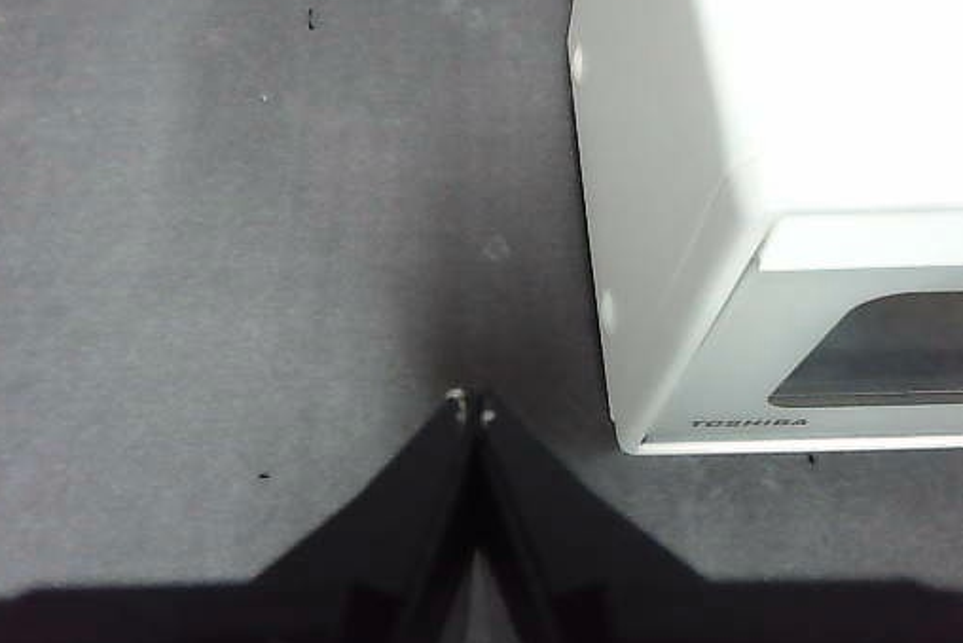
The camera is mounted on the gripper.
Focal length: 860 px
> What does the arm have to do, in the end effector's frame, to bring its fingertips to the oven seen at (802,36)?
right 7.1cm, up 4.7cm, forward 8.9cm
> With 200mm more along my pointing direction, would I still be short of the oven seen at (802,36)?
no
